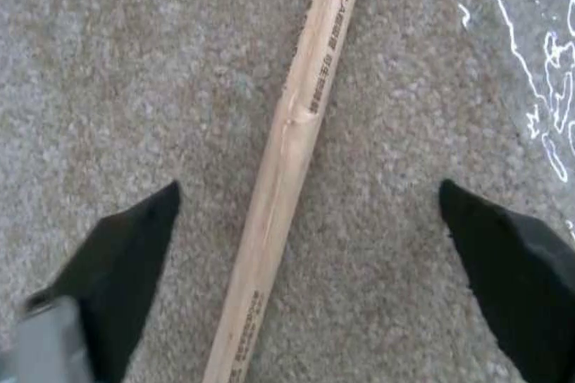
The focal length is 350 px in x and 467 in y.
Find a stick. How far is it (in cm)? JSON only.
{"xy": [299, 112], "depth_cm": 11.1}
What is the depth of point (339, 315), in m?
0.12
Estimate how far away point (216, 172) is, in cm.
12.8
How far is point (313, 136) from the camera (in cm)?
11.5
